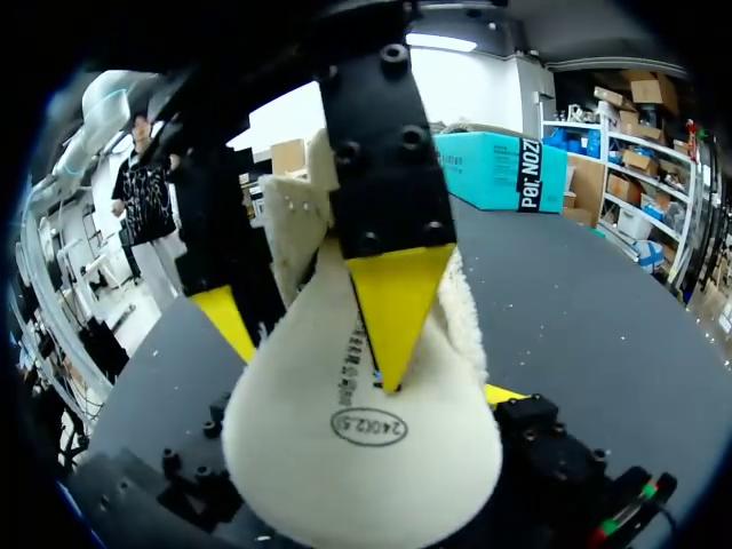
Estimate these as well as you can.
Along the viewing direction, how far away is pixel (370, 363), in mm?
64 millimeters
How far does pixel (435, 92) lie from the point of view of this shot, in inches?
93.3 inches
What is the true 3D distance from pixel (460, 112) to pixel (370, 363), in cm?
371.9 centimeters
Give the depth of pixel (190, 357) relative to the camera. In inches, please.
5.6 inches
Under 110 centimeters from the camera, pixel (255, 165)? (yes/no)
no
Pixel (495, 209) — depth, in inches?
15.4 inches
